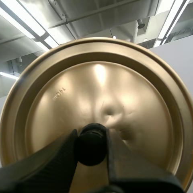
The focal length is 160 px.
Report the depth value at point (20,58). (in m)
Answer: 3.54
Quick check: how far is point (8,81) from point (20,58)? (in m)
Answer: 0.69
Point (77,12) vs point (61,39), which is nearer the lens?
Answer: point (77,12)
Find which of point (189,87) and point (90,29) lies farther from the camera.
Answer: point (90,29)
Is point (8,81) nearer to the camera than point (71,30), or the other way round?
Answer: point (71,30)
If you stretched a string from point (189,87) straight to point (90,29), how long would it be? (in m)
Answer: 2.16
